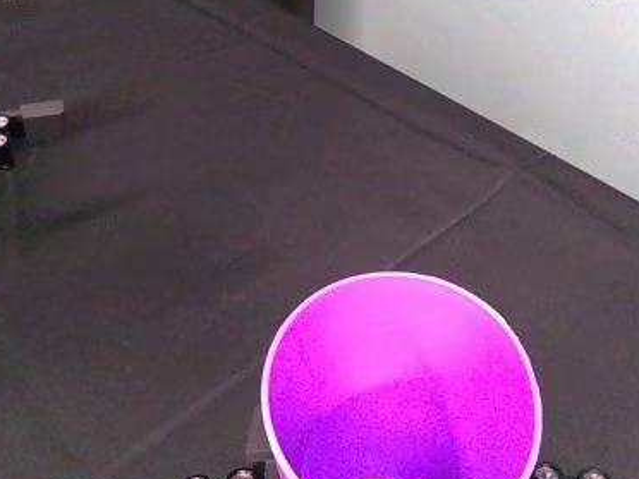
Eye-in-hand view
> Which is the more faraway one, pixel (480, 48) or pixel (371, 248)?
pixel (480, 48)
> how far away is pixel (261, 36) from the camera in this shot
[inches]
22.9
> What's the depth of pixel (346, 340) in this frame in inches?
6.9
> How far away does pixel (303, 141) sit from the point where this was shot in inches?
18.5
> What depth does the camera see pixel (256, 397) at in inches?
12.7
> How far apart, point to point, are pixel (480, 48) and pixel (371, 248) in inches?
20.0
